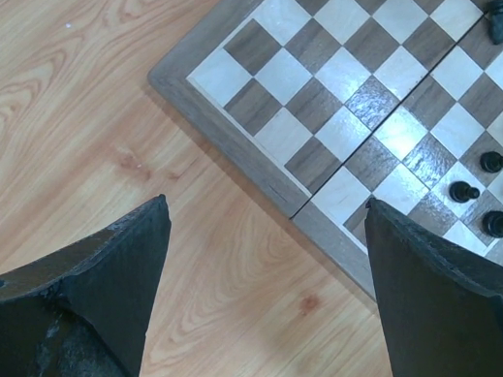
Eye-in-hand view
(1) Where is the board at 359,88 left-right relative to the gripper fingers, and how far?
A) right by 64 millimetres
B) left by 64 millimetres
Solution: A)
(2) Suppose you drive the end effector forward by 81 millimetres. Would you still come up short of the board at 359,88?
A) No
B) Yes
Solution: B)
